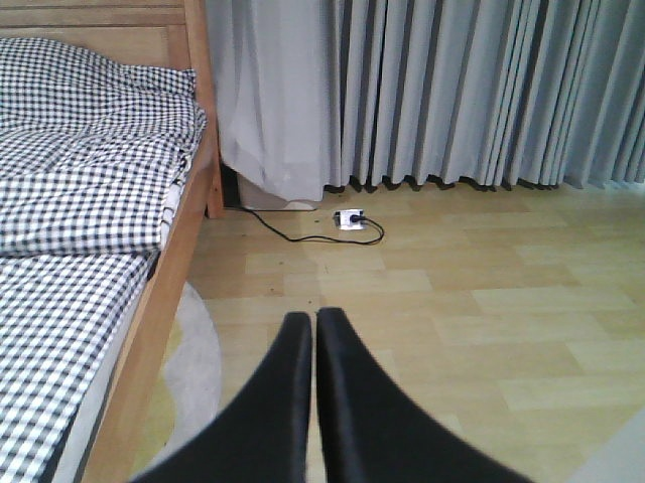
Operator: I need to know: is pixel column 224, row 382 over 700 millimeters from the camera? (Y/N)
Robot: Y.
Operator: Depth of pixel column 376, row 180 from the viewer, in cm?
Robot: The depth is 218.9 centimeters.
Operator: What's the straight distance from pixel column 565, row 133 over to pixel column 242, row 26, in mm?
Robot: My estimate is 1394 millimeters.
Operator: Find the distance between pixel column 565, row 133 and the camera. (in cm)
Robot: Looks like 212.2 centimeters.
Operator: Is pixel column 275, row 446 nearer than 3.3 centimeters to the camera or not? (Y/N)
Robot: N.
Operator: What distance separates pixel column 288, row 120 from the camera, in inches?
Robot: I'd estimate 74.9 inches.
